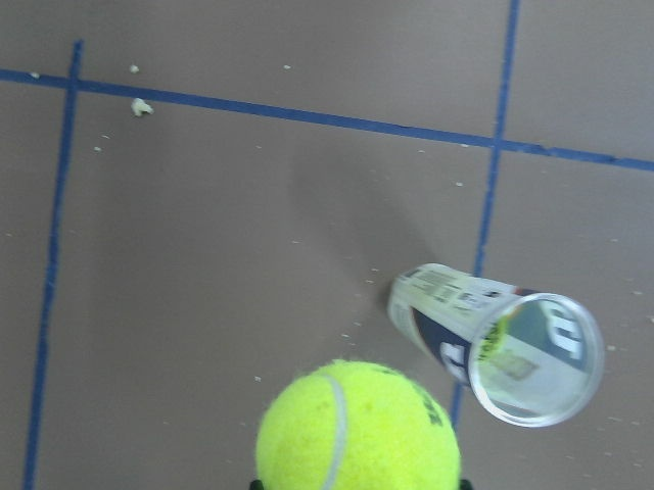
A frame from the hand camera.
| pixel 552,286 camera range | 48.5 centimetres |
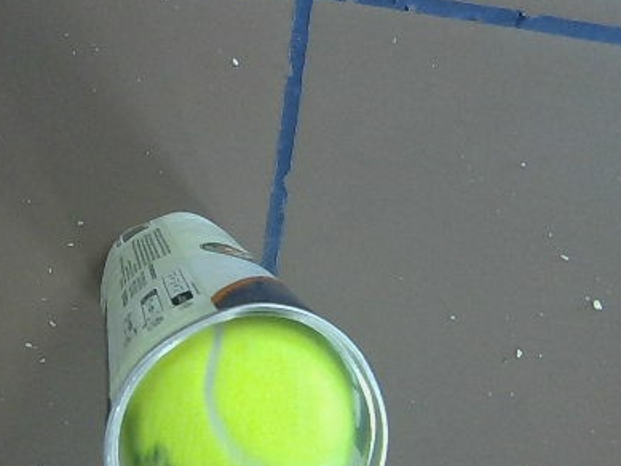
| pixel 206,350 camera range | 20.9 centimetres |
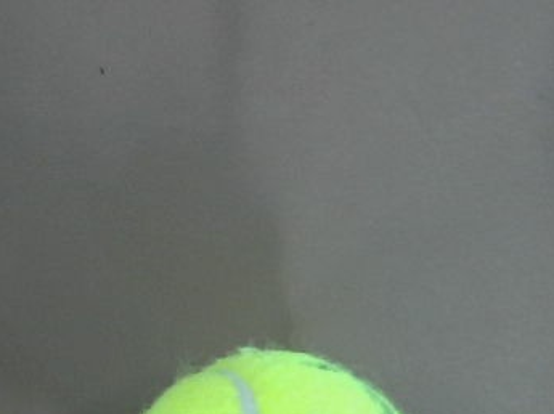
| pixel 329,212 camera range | 20.1 centimetres |
